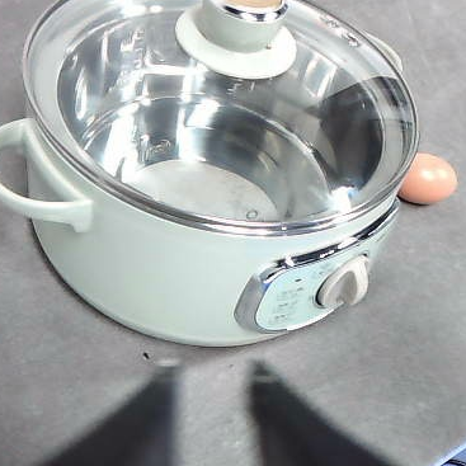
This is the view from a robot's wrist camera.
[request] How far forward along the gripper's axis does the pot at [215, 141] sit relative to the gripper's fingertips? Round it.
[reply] Looks like 0.36 m.
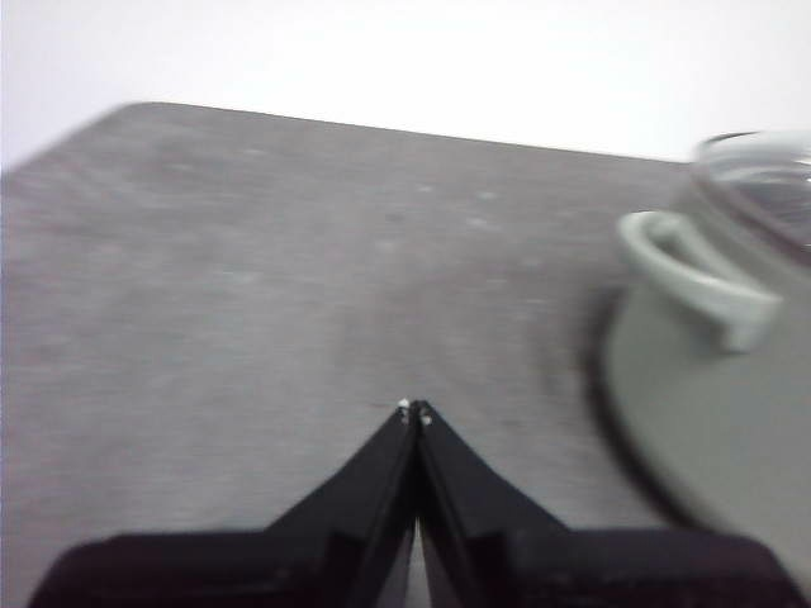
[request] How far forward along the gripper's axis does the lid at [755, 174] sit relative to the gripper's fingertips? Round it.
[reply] Looks like 0.20 m.
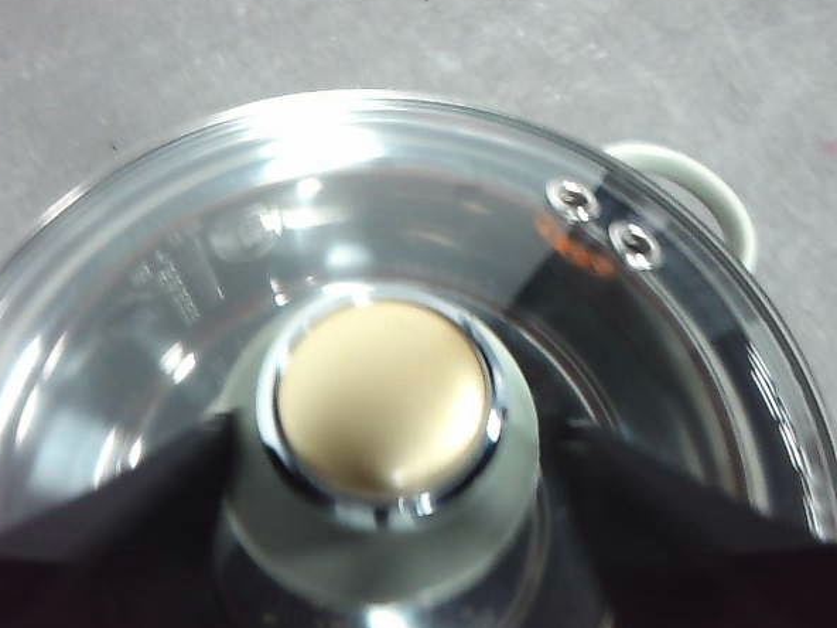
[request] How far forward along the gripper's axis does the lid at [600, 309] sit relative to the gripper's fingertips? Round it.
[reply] Looks like 0.09 m.
